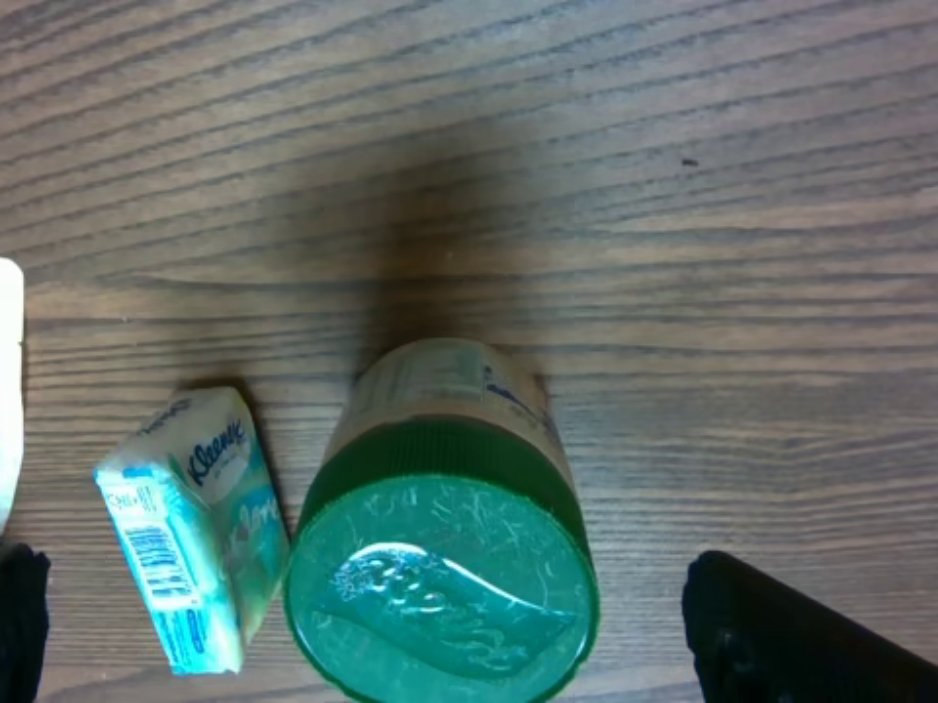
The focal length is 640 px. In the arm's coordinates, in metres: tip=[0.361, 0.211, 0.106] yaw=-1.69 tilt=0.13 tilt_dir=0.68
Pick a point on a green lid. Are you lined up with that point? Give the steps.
Green lid: pixel (442, 557)
Where the gripper would land: (395, 476)
Offset right in the image ≈ 0.010 m
Offset up in the image ≈ -0.016 m
Image right, in the arm's axes = (cos(yaw), sin(yaw)) = (cos(-1.69), sin(-1.69)) = (-0.119, -0.993)
Image up, in the arm's axes = (-sin(yaw), cos(yaw)) = (0.993, -0.119)
Move = offset right * image right + offset up * image up = 0.010 * (-0.119, -0.993) + (-0.016) * (0.993, -0.119) = (-0.017, -0.008) m
Target = tip + move = (0.361, 0.211) + (-0.017, -0.008) = (0.344, 0.203) m
Length of the move = sqrt((-0.017)^2 + (-0.008)^2) = 0.019 m
Lined up (within 0.02 m)? 0.019 < 0.02, so yes
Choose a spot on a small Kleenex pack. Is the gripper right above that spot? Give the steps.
Small Kleenex pack: pixel (188, 524)
Where the gripper would land: (395, 476)
Offset right in the image ≈ -0.057 m
Offset up in the image ≈ -0.037 m
Image right, in the arm's axes = (cos(yaw), sin(yaw)) = (cos(-1.69), sin(-1.69)) = (-0.119, -0.993)
Image up, in the arm's axes = (-sin(yaw), cos(yaw)) = (0.993, -0.119)
Move = offset right * image right + offset up * image up = -0.057 * (-0.119, -0.993) + (-0.037) * (0.993, -0.119) = (-0.030, 0.061) m
Target = tip + move = (0.361, 0.211) + (-0.030, 0.061) = (0.331, 0.272) m
Length of the move = sqrt((-0.030)^2 + 0.061^2) = 0.068 m
Lined up (within 0.02 m)? 0.068 >= 0.02, so no
